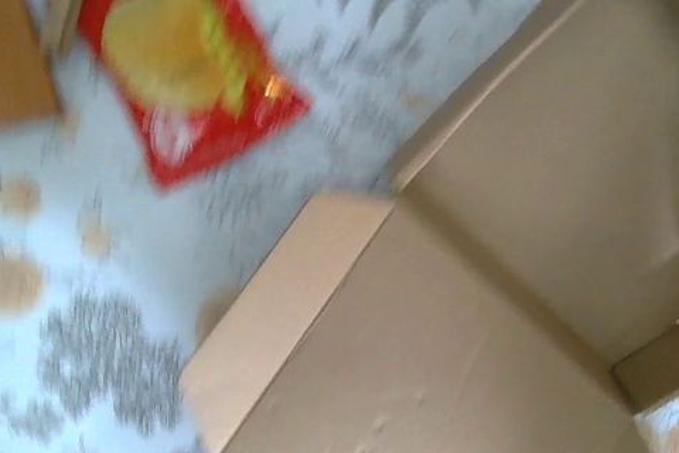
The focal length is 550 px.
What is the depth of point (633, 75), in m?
0.25
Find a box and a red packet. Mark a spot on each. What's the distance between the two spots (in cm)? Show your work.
Box: pixel (468, 329), depth ≈ 24.6 cm
Red packet: pixel (204, 89), depth ≈ 25.9 cm
Offset in the image plane ≈ 16.6 cm
Depth offset = 25.9 - 24.6 = 1.3 cm
Distance = √(offset in the image plane² + depth offset²) = √(16.6² + 1.3²) = 16.7 cm
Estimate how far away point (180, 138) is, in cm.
25.6
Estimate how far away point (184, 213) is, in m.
0.27
